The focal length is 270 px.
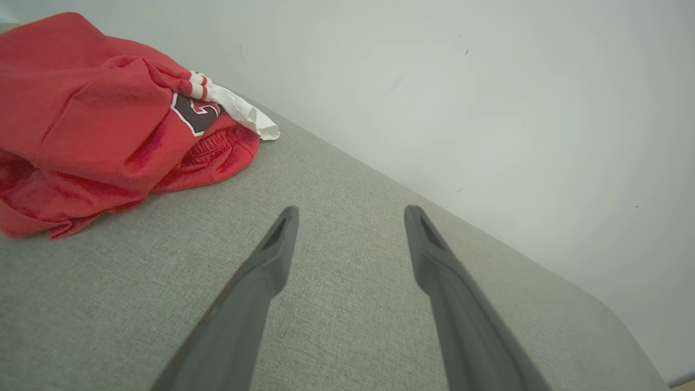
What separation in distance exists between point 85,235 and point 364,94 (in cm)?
51.7

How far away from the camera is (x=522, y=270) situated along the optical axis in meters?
0.462

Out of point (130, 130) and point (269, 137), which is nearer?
point (130, 130)

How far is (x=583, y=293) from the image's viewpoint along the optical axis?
57.0cm

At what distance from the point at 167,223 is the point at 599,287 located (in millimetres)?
1043

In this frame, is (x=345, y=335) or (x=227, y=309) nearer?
(x=227, y=309)

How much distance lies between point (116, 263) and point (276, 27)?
0.530 metres

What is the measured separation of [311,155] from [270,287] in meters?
0.328

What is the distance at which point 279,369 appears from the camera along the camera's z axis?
0.178 metres

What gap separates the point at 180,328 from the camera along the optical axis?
16.7 cm

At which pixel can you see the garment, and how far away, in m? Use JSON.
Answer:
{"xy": [97, 125], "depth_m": 0.156}

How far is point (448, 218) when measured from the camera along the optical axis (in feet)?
1.577

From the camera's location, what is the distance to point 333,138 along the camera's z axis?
0.618 metres

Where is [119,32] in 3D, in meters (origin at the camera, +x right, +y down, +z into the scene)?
(-0.513, -0.395, 0.552)

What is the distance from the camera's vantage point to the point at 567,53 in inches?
18.66

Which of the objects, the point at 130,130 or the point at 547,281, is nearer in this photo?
the point at 130,130

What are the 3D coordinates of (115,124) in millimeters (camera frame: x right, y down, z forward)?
(-153, -55, 165)

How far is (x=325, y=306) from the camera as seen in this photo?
22.2cm
